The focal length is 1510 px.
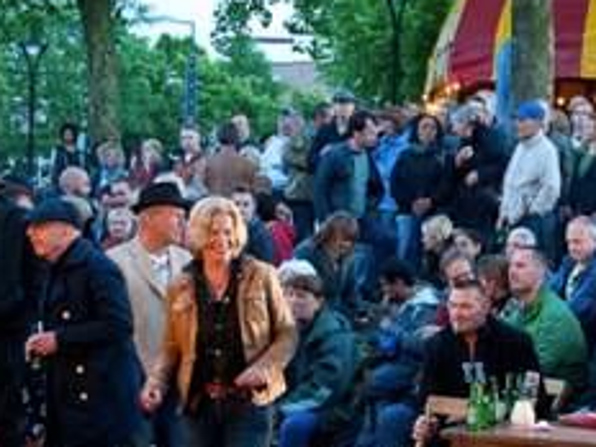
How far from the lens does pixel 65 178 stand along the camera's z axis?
42.3 feet

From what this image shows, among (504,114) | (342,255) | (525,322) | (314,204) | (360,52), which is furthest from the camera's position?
(360,52)

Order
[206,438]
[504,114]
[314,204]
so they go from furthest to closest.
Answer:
1. [504,114]
2. [314,204]
3. [206,438]

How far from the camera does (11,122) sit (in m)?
62.2

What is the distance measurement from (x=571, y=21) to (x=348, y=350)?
62.0ft

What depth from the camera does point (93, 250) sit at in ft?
24.9

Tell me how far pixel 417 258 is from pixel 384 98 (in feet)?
88.1

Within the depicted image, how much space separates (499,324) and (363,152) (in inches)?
272

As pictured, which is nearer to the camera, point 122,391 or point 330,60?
point 122,391

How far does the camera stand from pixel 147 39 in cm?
7678

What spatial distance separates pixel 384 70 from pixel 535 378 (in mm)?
32432

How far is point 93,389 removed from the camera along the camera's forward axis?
23.9 feet

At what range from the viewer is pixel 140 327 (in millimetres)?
8839

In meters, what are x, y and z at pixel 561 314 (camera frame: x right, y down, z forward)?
(1.57, 0.55, 8.91)

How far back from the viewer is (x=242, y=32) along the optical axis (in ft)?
102

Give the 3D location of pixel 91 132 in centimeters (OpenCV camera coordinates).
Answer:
(-380, -169, 2853)

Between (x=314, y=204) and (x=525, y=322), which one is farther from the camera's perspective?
(x=314, y=204)

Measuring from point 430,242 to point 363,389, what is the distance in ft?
10.7

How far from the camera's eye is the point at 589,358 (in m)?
9.55

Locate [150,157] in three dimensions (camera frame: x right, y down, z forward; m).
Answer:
(-1.89, -0.84, 19.77)

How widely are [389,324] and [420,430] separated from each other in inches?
90.0

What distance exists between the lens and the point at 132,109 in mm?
67983

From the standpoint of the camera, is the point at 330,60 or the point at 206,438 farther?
the point at 330,60
